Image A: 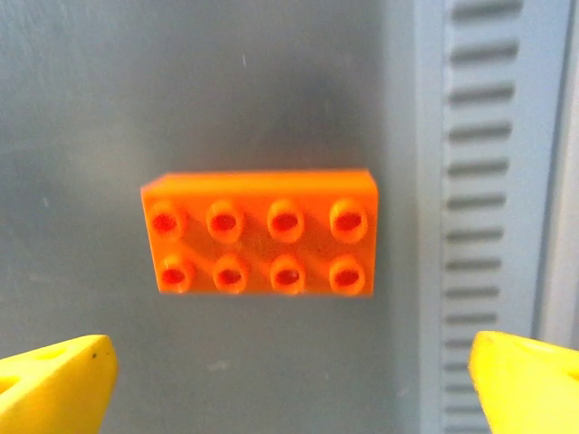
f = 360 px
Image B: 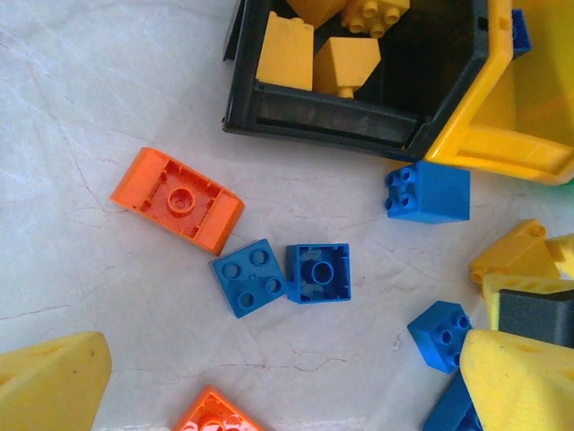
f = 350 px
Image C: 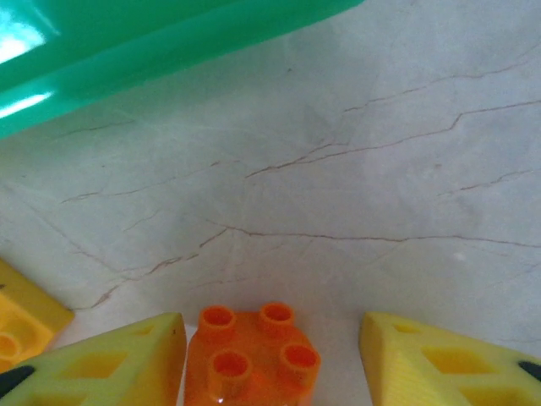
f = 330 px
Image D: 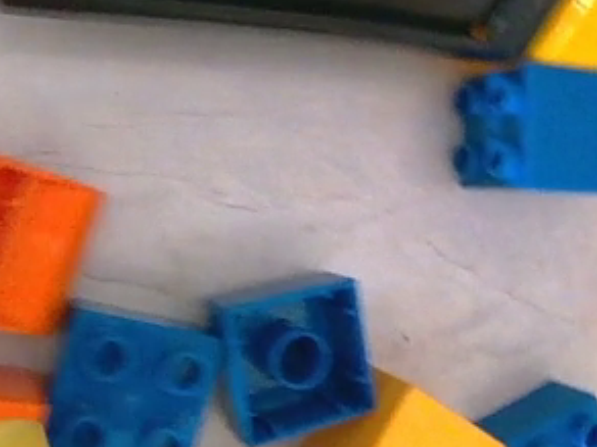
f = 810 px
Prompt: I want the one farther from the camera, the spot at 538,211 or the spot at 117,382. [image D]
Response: The spot at 538,211

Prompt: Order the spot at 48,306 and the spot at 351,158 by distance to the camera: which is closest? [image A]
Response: The spot at 351,158

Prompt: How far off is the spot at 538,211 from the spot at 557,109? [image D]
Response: 1.8 inches

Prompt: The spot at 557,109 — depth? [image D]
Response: 7.6 inches

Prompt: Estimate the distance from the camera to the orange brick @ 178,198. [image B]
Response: 7.0 inches

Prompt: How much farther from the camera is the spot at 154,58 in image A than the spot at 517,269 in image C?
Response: 0.8 inches

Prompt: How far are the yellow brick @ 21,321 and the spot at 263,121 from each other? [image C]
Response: 3.4 inches

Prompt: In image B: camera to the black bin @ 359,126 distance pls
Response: 7.6 inches

